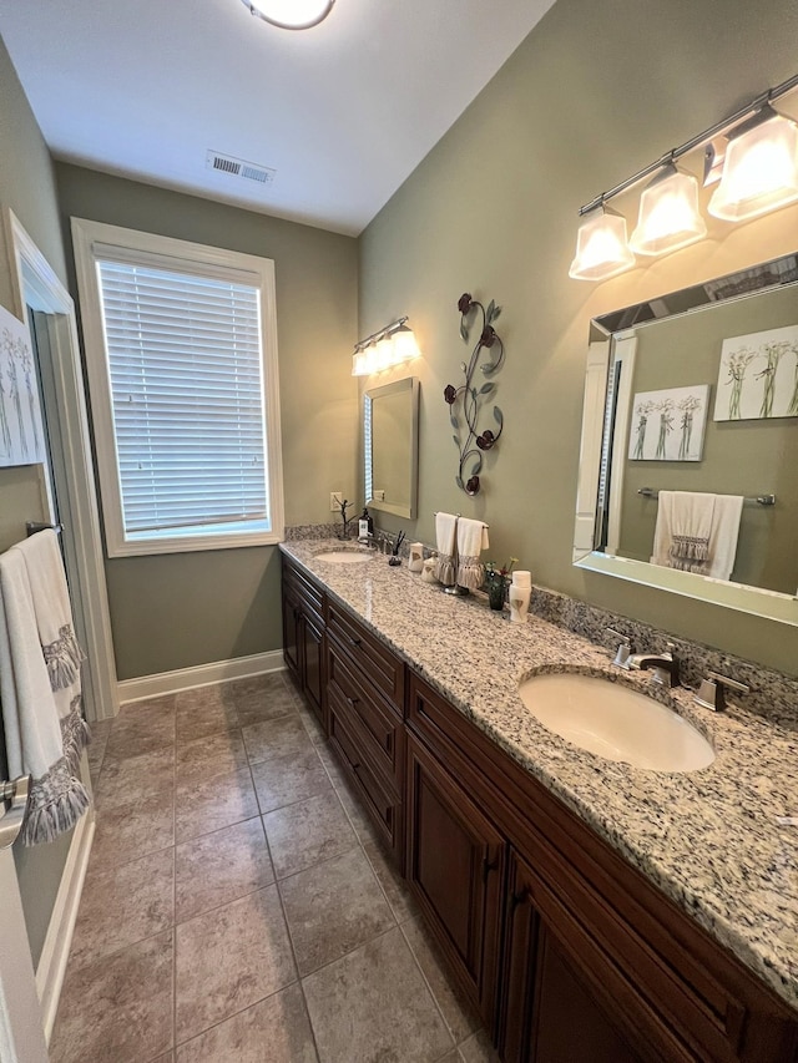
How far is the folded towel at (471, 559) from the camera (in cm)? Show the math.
Endpoints: (472, 519), (472, 592)
Physical span: about 29.8 cm
Span in the image = 592 - 519 = 73 px
Focal length: about 430 px
Depth = focal length * physical span / span in the image = 430 * 29.8 / 73 = 175.5 cm
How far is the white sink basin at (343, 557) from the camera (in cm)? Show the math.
Endpoints: (314, 557), (372, 556)
Physical span: about 35.7 cm
Span in the image = sqrt((372 - 314)^2 + (557 - 556)^2) = 58 px
Depth = focal length * physical span / span in the image = 430 * 35.7 / 58 = 264.7 cm
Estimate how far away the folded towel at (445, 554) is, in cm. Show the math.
Endpoints: (445, 512), (445, 586)
Physical span: about 32.1 cm
Span in the image = 586 - 512 = 74 px
Depth = focal length * physical span / span in the image = 430 * 32.1 / 74 = 186.5 cm
